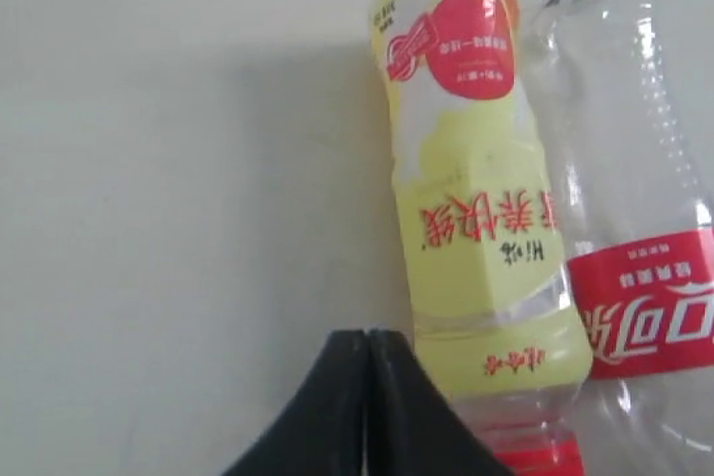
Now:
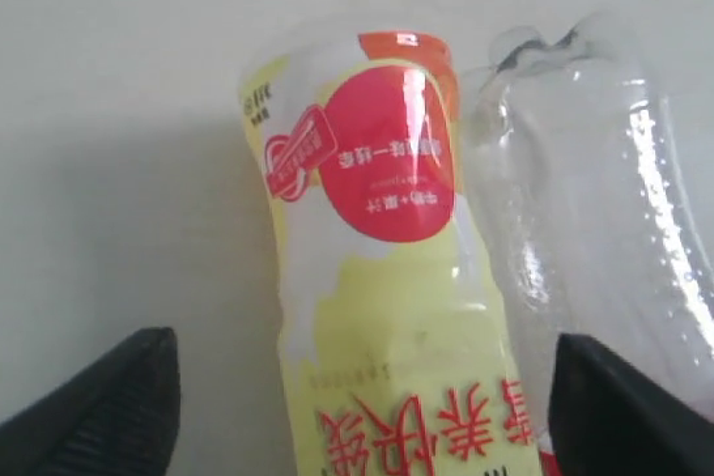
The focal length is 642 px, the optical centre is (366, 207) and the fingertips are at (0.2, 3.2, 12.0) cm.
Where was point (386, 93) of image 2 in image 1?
[471, 5]
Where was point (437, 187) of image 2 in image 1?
[503, 69]
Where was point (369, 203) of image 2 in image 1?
[458, 75]
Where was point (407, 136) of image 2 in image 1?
[484, 34]
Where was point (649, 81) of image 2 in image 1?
[654, 7]
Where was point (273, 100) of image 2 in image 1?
[396, 11]
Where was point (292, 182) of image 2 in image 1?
[407, 66]
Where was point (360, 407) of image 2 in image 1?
[449, 199]
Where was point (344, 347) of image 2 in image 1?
[441, 163]
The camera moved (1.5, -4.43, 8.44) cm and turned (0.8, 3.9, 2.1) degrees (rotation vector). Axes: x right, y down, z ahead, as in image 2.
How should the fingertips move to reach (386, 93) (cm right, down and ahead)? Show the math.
Match in image 1: (471, 5)
Lens distortion: small
Corrected for the turn = (471, 5) rotated by (-0.8, -3.9, -2.1) degrees = (419, 14)
Shift in y = 14 - 93 = -79 px
Pixels from centre = 14 - 207 = -193 px
Depth = (focal length · move down - pixels from centre · move ahead) / shift = (642 · (-4.43) - (-193) · 8.44) / (-79) = (-2844.06 - (-1628.92)) / (-79) = -1215.14 / (-79) = 15.4 cm
Right of the camera = (x - centre x) · depth / focal length = (386 - 366) · 15.4 / 642 = 0.5 cm
Down from the camera = (y - centre y) · depth / focal length = (93 - 207) · 15.4 / 642 = -2.7 cm
From the fingertips = (right, down, depth) - fingertips = (0.5, -2.7, 15.4) - (0.2, 3.2, 12.0) = (0.3, -5.9, 3.4) cm
Between the fingers? no
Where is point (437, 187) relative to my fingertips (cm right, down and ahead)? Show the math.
Match in image 1: (503, 69)
Lens distortion: small
Corrected for the turn = (503, 69) rotated by (-0.8, -3.9, -2.1) degrees = (453, 76)
Shift in y = 76 - 187 = -111 px
Pixels from centre = 76 - 207 = -131 px
Depth = (focal length · move down - pixels from centre · move ahead) / shift = (642 · (-4.43) - (-131) · 8.44) / (-111) = (-2844.06 - (-1105.64)) / (-111) = -1738.42 / (-111) = 15.7 cm
Right of the camera = (x - centre x) · depth / focal length = (437 - 366) · 15.7 / 642 = 1.7 cm
Down from the camera = (y - centre y) · depth / focal length = (187 - 207) · 15.7 / 642 = -0.5 cm
From the fingertips = (right, down, depth) - fingertips = (1.7, -0.5, 15.7) - (0.2, 3.2, 12.0) = (1.5, -3.7, 3.7) cm
Between the fingers? no
